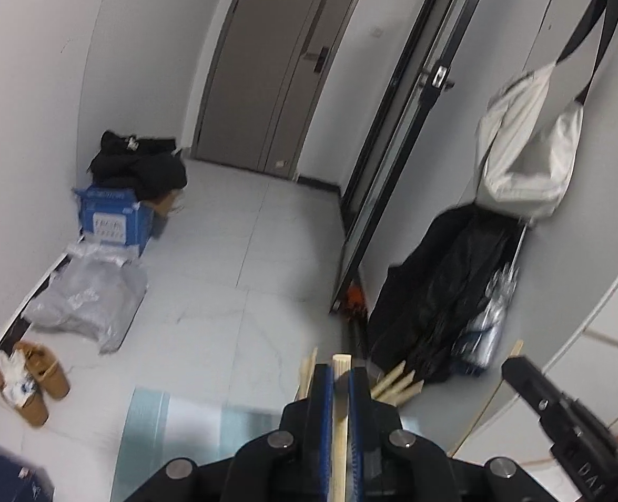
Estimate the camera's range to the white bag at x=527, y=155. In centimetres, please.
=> 48.6 centimetres
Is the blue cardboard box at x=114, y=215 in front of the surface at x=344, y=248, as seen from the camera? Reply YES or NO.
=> YES
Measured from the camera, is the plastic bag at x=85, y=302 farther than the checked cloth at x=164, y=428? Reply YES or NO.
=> YES
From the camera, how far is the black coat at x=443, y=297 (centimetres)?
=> 56.1 centimetres
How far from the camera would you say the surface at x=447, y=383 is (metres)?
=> 0.666 metres
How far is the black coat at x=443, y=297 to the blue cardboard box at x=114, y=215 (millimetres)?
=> 1202 millimetres
